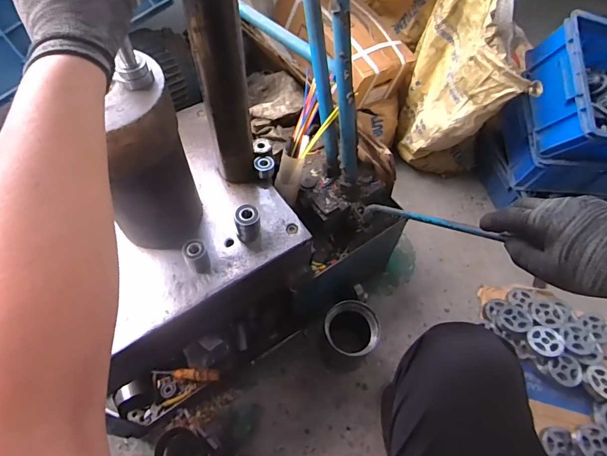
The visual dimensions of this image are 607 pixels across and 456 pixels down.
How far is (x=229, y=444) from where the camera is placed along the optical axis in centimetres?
84.0

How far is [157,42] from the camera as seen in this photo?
0.869m

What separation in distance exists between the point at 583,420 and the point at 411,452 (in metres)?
0.673

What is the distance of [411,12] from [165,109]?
985 mm

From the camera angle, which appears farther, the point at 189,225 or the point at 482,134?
the point at 482,134

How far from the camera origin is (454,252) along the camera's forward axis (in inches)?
44.00

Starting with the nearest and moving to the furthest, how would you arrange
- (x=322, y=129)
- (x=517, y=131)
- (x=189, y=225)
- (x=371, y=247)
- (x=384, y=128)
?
(x=189, y=225) < (x=322, y=129) < (x=371, y=247) < (x=517, y=131) < (x=384, y=128)

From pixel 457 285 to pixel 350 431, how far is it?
1.585 feet

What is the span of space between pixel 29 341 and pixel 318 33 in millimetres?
556

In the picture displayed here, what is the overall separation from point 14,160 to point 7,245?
0.058m

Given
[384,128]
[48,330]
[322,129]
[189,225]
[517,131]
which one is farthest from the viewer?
[384,128]

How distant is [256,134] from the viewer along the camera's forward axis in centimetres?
84.7

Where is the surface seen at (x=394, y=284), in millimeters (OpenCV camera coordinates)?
(258, 160, 1112)

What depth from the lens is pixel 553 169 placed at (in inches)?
40.52

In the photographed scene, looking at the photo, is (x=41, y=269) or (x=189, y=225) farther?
(x=189, y=225)

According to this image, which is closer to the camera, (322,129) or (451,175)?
(322,129)

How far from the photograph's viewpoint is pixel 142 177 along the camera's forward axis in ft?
1.623

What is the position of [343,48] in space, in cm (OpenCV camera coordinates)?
(5.7, -25.4, 55.6)

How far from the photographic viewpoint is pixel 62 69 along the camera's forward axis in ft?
0.887

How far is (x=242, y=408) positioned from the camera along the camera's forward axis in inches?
35.02

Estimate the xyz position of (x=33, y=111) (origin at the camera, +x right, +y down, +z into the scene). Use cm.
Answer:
(-17.7, -7.7, 25.9)

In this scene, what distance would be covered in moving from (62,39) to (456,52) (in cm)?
93.6

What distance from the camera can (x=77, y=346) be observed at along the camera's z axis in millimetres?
221
